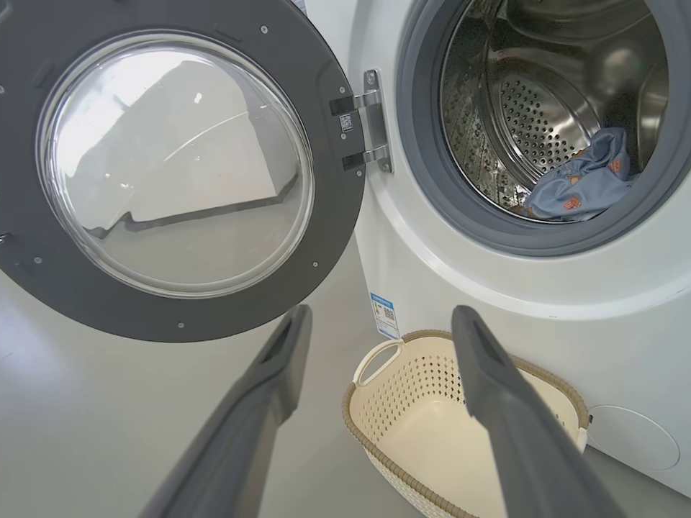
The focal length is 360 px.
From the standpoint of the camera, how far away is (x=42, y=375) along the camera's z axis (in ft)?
2.96

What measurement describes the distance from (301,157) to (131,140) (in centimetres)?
18.3

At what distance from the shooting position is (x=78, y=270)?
40.6 cm

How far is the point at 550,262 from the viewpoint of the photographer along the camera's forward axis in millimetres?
397

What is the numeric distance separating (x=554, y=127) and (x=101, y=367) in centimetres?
114.1

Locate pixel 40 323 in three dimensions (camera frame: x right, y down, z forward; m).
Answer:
(-0.970, 0.205, 1.146)

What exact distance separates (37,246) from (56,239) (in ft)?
0.06

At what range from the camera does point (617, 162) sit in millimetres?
400

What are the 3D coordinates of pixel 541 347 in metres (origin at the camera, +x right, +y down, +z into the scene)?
(0.256, 0.117, 0.440)

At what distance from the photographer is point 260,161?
1.407ft

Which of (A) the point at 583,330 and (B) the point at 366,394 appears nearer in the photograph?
(A) the point at 583,330

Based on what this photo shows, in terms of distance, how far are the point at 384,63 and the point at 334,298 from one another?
2.035 ft

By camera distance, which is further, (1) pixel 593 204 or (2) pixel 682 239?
(1) pixel 593 204

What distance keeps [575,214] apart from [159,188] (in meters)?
0.49

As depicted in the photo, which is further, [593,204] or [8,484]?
[8,484]

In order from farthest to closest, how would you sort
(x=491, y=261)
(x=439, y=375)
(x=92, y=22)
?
(x=439, y=375) → (x=491, y=261) → (x=92, y=22)

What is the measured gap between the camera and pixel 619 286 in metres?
0.34

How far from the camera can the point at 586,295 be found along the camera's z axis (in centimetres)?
37.7

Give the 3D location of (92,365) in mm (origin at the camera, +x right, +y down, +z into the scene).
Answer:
(-635, 267, 906)

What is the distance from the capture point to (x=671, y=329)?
1.018 ft

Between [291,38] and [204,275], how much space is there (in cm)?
30.4

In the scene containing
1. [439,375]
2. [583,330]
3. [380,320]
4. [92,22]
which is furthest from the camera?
[380,320]

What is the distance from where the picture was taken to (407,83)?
432 millimetres
